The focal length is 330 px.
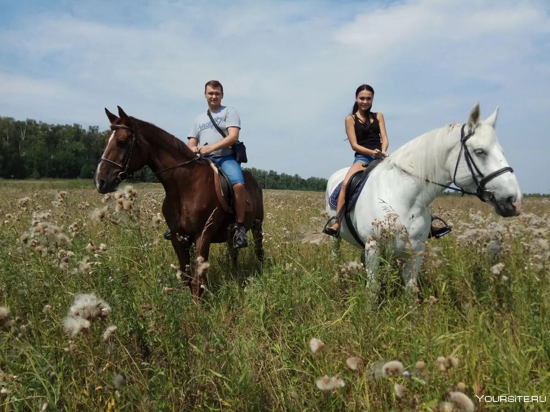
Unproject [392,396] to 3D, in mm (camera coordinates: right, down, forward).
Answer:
(708, 1154, 2012)

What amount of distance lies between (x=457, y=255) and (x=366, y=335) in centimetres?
248

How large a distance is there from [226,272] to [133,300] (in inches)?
77.8

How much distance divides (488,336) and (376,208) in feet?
5.76

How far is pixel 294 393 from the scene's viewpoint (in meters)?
2.26

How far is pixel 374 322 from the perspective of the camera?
289 centimetres

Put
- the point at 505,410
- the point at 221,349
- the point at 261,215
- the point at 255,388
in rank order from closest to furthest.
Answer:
the point at 505,410 < the point at 255,388 < the point at 221,349 < the point at 261,215

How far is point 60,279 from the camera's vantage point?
3.61 m

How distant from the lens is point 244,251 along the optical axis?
251 inches

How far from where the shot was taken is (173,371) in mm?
2357

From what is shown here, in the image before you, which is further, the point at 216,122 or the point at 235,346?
the point at 216,122

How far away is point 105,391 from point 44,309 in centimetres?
104

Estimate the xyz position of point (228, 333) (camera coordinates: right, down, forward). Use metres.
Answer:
(-0.47, 1.27, 3.31)

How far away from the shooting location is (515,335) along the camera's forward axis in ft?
7.87

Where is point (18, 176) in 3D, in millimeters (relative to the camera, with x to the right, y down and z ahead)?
(-46341, -5333, 60031)

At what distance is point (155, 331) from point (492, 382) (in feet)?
7.34

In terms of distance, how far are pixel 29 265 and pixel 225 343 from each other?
100 inches

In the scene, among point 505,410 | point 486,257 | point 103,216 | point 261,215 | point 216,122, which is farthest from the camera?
point 261,215

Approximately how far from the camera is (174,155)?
4.34 meters

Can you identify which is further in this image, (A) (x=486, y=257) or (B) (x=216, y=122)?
(B) (x=216, y=122)

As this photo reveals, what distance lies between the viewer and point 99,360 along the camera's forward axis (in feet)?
7.88

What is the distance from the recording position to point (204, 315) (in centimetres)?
306

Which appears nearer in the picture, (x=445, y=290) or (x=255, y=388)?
(x=255, y=388)
